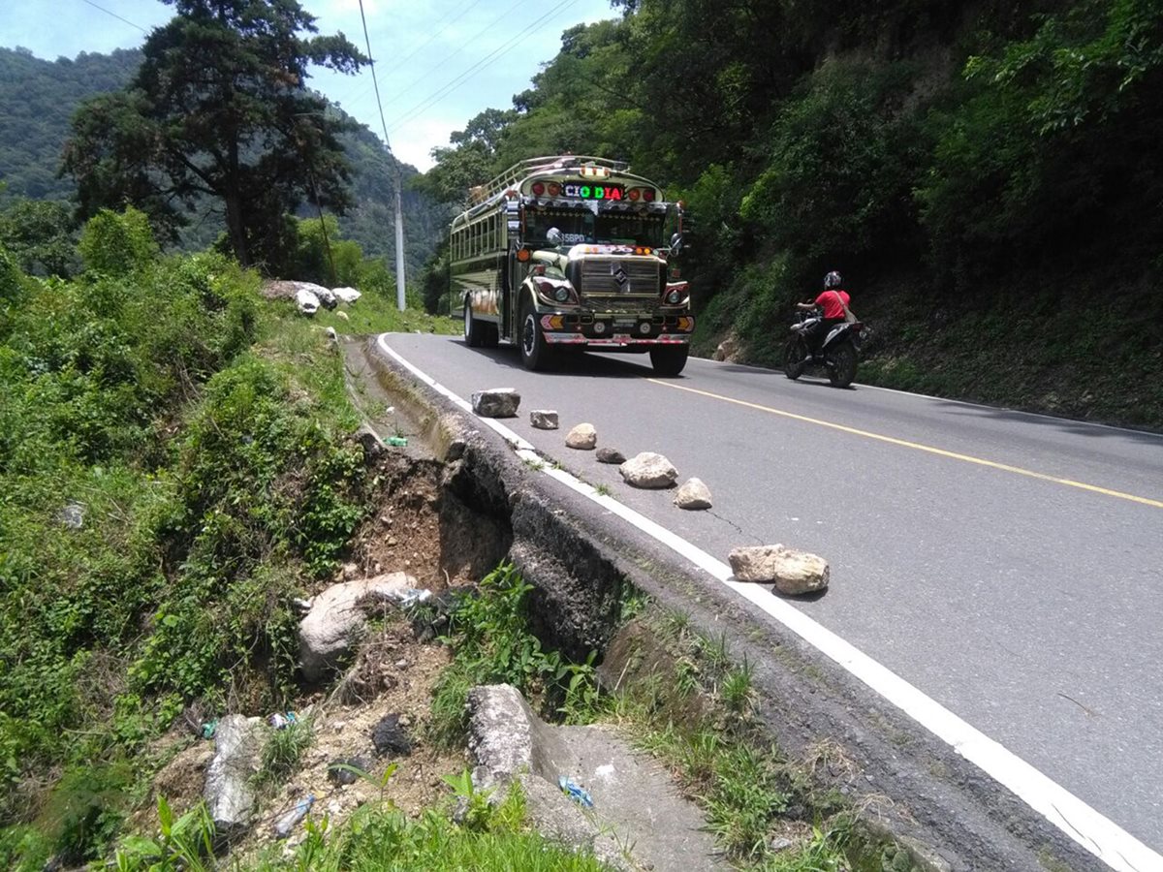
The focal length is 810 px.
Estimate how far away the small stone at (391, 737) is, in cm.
427.0
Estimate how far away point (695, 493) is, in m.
5.371
